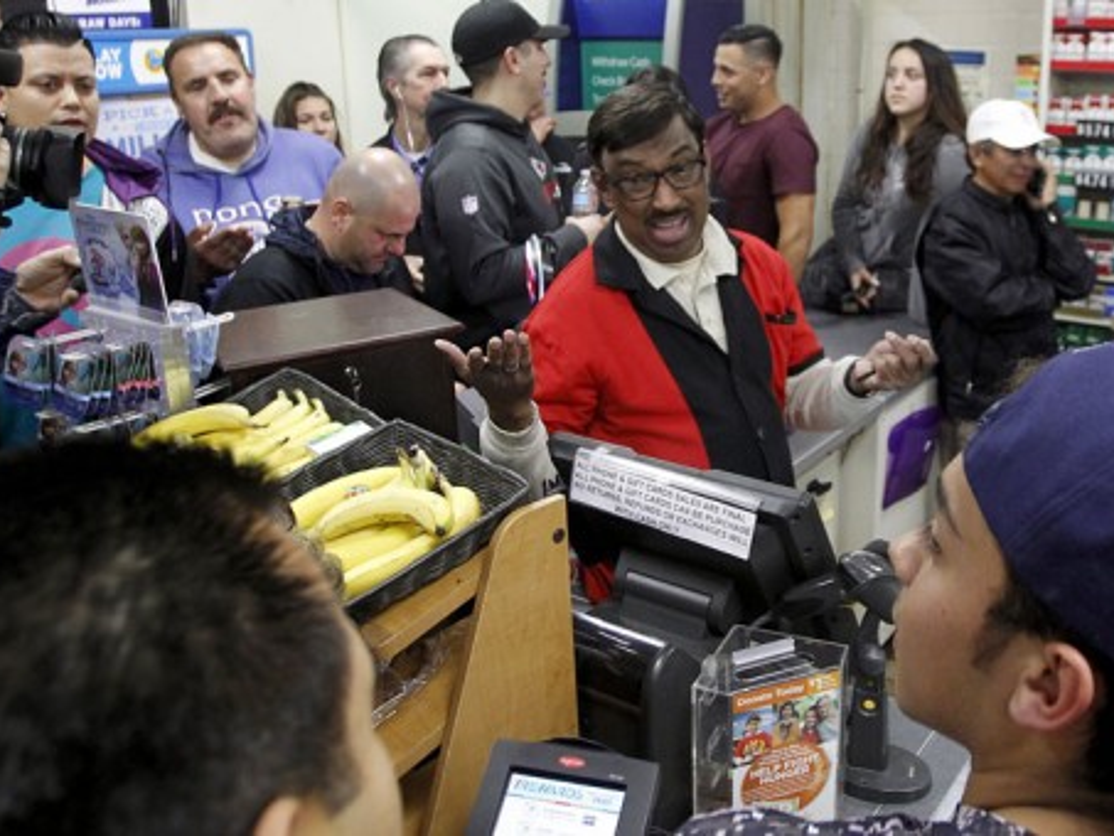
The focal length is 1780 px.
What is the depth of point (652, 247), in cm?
271.2
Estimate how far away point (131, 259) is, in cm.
194.3
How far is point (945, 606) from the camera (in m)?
1.464
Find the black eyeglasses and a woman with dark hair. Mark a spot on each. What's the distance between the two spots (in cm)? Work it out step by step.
Black eyeglasses: at (650, 178), depth ≈ 266.6 cm
Woman with dark hair: at (891, 188), depth ≈ 458.8 cm
Gap in the image plane ≈ 68.4 cm
Depth gap = 458.8 - 266.6 = 192.2 cm
Distance = sqrt(gap in the image plane^2 + depth gap^2) = sqrt(68.4^2 + 192.2^2) = 204.0 cm
